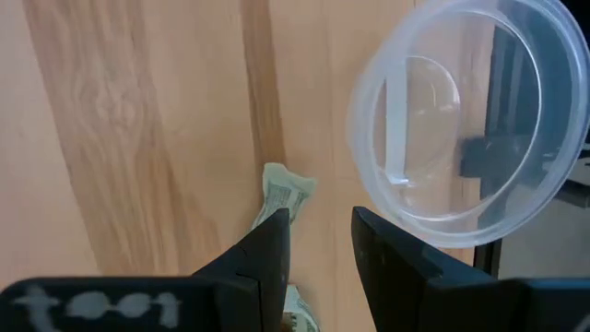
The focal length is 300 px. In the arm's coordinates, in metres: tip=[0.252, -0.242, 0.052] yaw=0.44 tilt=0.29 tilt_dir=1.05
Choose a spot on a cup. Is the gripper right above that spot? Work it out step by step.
Cup: at (462, 120)
Going straight down, the gripper lands at: (290, 185)
Offset right in the image ≈ 0.105 m
Offset up in the image ≈ 0.035 m
Image right, in the arm's axes = (cos(yaw), sin(yaw)) = (cos(0.44), sin(0.44)) = (0.905, 0.426)
Image up, in the arm's axes = (-sin(yaw), cos(yaw)) = (-0.426, 0.905)
Move = offset right × image right + offset up × image up = 0.105 × (0.905, 0.426) + 0.035 × (-0.426, 0.905) = (0.080, 0.076) m
Goal = tip + move = (0.252, -0.242) + (0.080, 0.076) = (0.332, -0.166) m
Distance to move = √(0.080² + 0.076²) = 0.110 m
Lined up (within 0.02 m)? 0.110 ≥ 0.02, so no
